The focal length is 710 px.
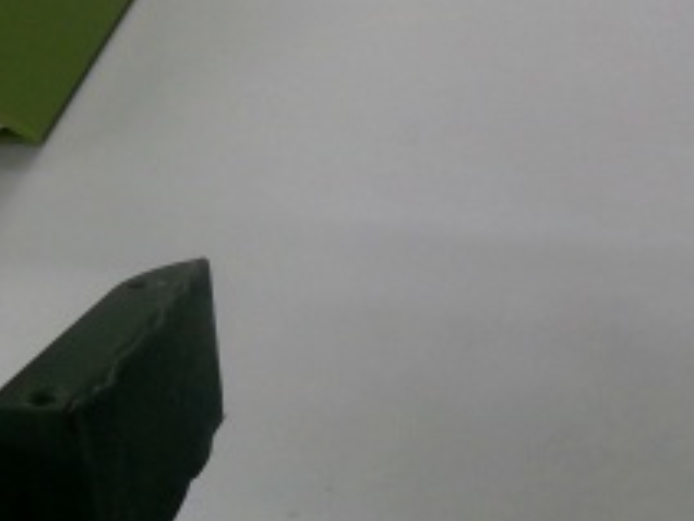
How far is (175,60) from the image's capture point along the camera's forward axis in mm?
284

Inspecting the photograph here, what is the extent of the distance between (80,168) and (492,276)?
0.147 meters

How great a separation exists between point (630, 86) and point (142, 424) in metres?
0.215

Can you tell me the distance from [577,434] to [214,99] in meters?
0.174

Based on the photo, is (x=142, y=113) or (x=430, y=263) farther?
(x=142, y=113)

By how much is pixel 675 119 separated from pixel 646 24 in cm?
5.1

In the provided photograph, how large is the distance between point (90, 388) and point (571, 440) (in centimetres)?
13.3

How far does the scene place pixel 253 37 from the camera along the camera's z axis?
0.285m

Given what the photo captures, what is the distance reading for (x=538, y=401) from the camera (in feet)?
0.583

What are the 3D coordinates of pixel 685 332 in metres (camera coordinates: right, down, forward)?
(0.091, 0.019, 0.181)

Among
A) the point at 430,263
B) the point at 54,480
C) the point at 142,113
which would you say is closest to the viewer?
the point at 54,480

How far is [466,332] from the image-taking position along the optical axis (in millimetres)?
193

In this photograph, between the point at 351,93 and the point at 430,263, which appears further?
the point at 351,93

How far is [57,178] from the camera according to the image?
10.01 inches

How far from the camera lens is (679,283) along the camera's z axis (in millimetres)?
190

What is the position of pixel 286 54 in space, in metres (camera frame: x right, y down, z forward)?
(-0.022, -0.079, 0.275)

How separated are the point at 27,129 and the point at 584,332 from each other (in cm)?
19.5

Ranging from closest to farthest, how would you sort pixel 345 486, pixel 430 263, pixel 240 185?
pixel 345 486, pixel 430 263, pixel 240 185

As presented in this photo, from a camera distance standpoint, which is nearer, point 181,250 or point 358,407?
point 358,407

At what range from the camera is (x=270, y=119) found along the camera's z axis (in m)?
0.255

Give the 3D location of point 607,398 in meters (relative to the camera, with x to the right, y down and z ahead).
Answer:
(0.066, 0.035, 0.175)

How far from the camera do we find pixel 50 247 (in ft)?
0.775

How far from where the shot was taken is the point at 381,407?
7.25 inches
